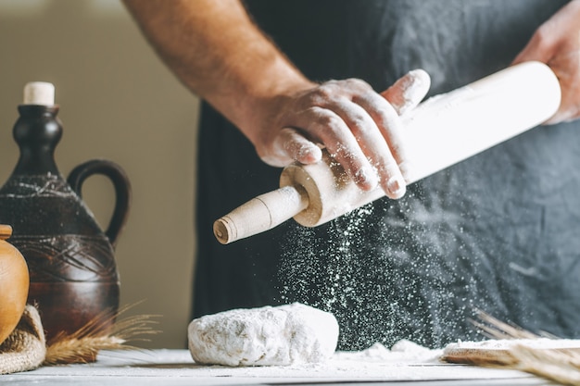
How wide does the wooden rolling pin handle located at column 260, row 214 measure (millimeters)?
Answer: 31 mm, roughly.
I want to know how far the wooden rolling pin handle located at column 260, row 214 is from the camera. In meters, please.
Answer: 1.03 m, roughly.
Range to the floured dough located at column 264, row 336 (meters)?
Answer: That's 1.05 m.
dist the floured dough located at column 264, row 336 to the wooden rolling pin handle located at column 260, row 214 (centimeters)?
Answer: Approximately 12 cm.
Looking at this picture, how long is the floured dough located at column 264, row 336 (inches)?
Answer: close to 5 in
